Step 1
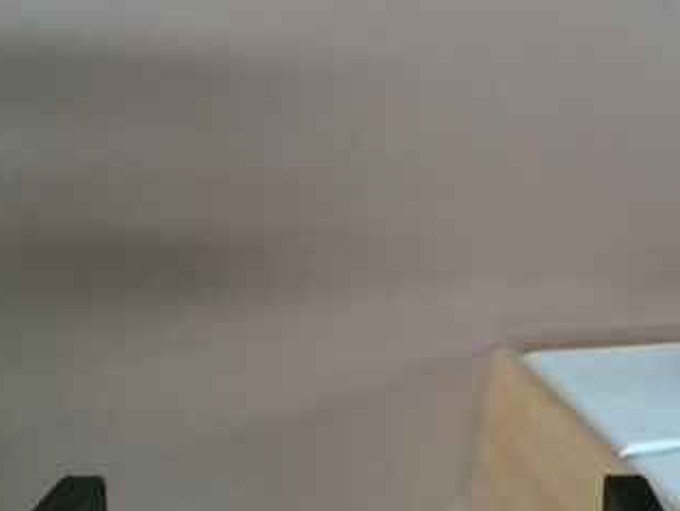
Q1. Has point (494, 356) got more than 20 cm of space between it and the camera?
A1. Yes.

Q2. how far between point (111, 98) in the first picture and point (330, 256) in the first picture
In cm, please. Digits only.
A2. 13.3

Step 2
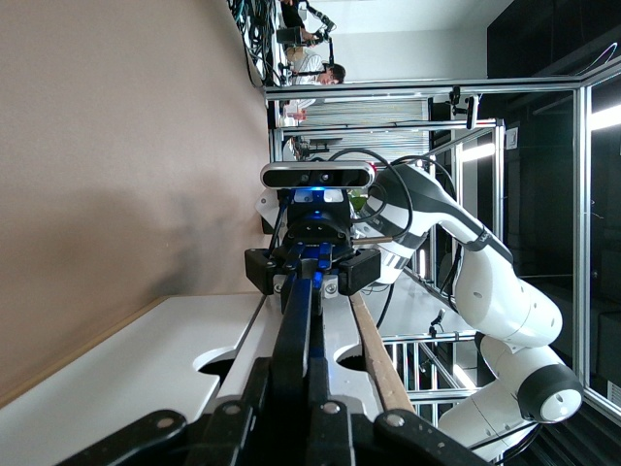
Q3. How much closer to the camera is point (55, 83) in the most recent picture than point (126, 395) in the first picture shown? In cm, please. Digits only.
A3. 17.3

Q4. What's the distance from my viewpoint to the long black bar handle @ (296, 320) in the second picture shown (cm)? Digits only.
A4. 17.1

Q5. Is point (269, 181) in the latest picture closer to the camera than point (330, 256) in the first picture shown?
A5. Yes.

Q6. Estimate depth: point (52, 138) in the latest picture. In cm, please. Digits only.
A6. 24.5

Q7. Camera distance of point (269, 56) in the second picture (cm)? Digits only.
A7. 141.0

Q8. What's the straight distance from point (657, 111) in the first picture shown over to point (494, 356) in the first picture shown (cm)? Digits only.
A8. 17.0

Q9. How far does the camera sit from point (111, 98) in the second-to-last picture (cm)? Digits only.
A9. 36.4

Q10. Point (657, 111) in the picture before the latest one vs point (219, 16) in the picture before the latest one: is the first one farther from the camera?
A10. Yes.

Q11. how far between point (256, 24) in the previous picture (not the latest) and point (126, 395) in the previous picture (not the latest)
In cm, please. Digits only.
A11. 18.9

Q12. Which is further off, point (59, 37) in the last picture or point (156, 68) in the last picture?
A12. point (156, 68) in the last picture

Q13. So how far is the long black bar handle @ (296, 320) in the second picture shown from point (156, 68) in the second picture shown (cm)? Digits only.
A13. 37.5

